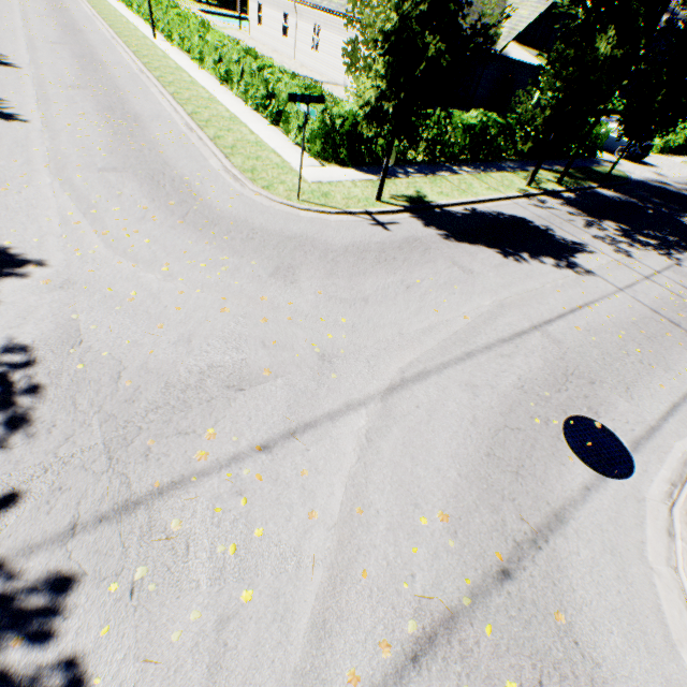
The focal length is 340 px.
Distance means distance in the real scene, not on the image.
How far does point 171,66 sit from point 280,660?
80.7ft

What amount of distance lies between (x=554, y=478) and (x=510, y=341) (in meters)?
2.91

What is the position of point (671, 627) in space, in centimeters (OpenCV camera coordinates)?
(376, 325, 393)

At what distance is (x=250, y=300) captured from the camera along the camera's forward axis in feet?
21.5

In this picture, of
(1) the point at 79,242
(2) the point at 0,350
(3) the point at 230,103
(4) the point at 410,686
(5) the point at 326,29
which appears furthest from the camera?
(5) the point at 326,29

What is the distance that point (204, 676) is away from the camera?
119 inches

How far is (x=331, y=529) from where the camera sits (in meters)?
4.01

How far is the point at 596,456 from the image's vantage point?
5.43 metres

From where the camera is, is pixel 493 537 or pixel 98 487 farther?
pixel 493 537

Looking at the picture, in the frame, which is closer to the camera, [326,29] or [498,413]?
[498,413]

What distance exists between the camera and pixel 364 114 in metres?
9.06

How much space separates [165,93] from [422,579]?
1892 centimetres

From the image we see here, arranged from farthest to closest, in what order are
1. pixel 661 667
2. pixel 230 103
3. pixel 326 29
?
pixel 326 29
pixel 230 103
pixel 661 667

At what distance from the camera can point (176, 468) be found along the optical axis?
419 cm

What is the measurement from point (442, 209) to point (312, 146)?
497 cm

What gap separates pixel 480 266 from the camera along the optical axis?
29.9 feet

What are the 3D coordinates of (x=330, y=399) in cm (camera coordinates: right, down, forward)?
(-21, 87, 528)

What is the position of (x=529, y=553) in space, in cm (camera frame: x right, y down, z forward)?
(229, 258, 422)

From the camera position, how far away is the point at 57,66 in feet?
48.8

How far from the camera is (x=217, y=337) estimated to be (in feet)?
18.9

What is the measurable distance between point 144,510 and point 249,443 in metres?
1.33

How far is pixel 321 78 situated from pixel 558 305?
24.1 metres

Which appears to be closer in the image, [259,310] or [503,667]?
[503,667]
